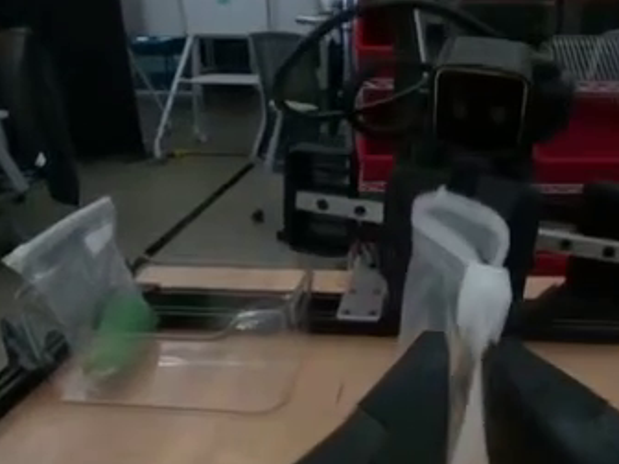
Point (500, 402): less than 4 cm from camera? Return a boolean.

false

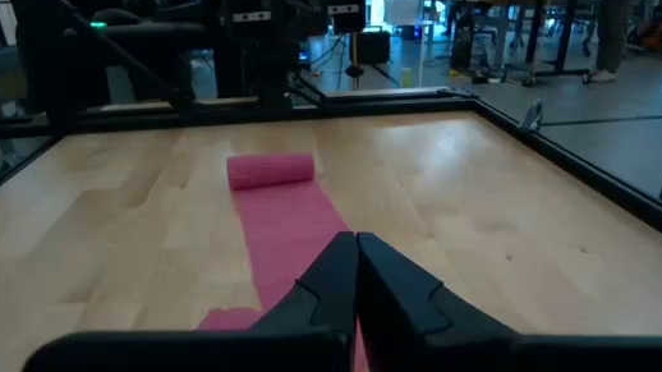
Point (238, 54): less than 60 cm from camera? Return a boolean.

false

